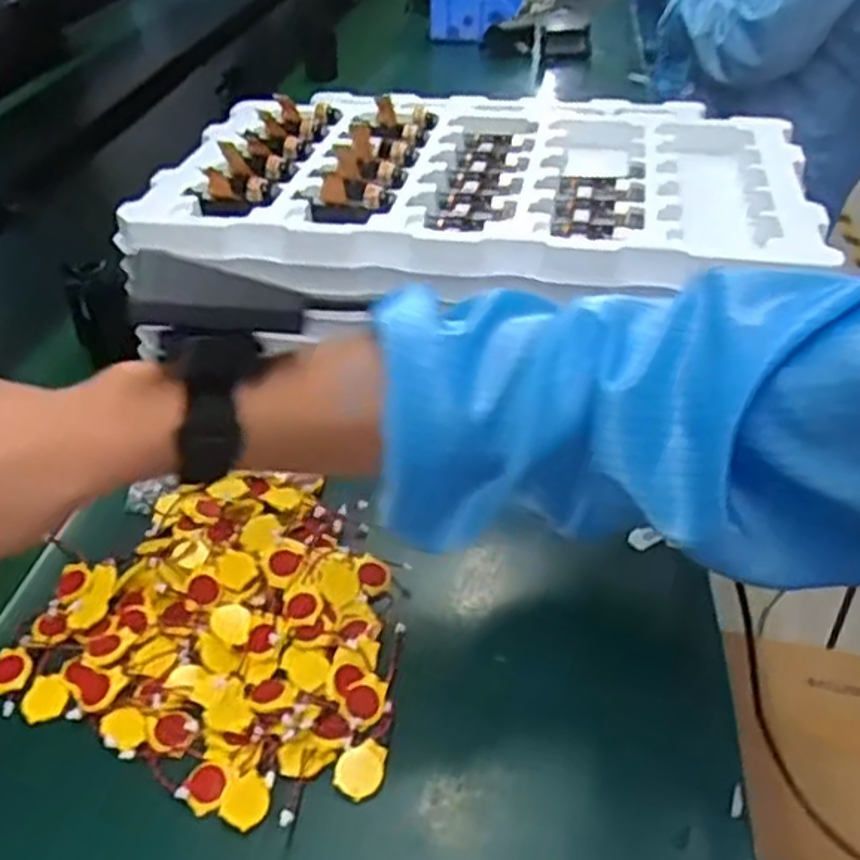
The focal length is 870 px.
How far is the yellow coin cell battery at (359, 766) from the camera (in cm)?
37.3
